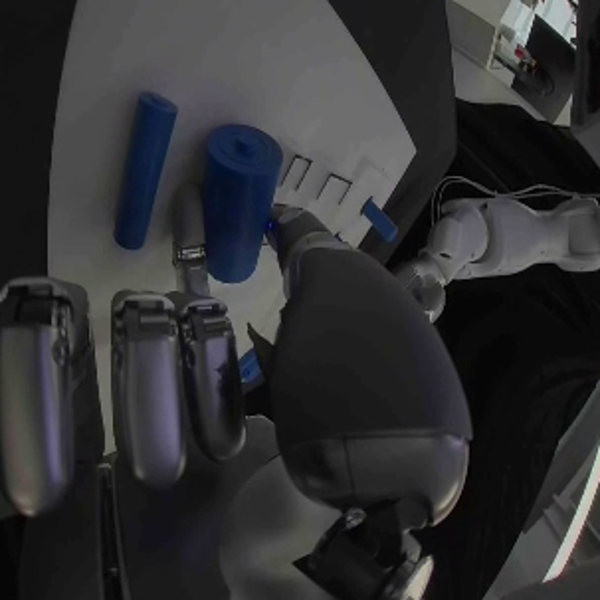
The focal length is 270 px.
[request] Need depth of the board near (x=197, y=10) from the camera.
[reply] 6.4 centimeters.
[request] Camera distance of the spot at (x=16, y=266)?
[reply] 6.8 centimeters.
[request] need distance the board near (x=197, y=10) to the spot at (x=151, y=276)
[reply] 10.8 centimeters.
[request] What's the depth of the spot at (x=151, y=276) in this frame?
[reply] 13.0 centimeters.
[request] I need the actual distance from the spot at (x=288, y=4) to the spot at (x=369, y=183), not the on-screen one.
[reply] 18.8 centimeters.
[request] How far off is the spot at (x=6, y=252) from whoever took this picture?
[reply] 6.2 centimeters.
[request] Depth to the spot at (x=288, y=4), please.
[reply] 8.5 centimeters.
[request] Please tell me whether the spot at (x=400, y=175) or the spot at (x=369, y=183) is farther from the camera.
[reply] The spot at (x=400, y=175).
